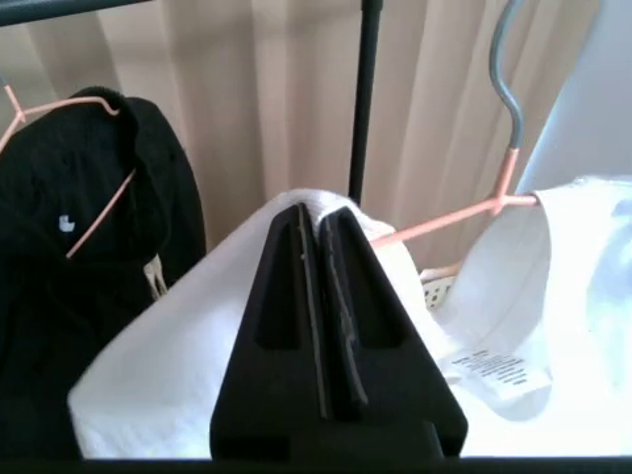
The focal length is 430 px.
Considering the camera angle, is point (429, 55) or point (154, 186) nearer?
point (154, 186)

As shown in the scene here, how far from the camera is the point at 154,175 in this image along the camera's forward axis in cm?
46.7

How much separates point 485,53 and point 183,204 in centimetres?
77.1

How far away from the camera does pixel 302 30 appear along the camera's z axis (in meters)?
0.672

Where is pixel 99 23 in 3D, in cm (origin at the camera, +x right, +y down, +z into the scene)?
(-27.1, -26.9, 50.7)

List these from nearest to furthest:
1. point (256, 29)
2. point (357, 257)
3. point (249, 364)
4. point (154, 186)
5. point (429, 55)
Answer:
point (249, 364) < point (357, 257) < point (154, 186) < point (256, 29) < point (429, 55)

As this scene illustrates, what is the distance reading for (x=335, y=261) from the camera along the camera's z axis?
10.6 cm

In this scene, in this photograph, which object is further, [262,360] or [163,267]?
[163,267]

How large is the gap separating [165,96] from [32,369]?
1.432 ft

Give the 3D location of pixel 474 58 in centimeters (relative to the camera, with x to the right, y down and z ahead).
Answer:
(34.3, -39.0, 95.6)

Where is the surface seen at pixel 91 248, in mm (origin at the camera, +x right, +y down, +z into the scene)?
(-234, 12, 423)

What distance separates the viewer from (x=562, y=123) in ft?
4.246

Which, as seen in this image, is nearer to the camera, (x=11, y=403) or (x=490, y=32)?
(x=11, y=403)

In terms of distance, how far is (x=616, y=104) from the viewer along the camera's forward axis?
1.161 m

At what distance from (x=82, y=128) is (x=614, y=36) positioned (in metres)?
1.257

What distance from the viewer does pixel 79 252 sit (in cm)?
40.9

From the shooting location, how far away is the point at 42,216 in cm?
36.2

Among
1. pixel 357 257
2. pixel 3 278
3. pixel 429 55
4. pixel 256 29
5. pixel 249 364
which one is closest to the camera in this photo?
pixel 249 364

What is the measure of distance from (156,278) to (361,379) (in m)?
0.429

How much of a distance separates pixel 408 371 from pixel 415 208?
1.161 metres

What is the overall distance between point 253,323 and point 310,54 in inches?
27.50

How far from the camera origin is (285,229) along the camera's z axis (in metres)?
0.119

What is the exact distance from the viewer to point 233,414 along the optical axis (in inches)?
2.79
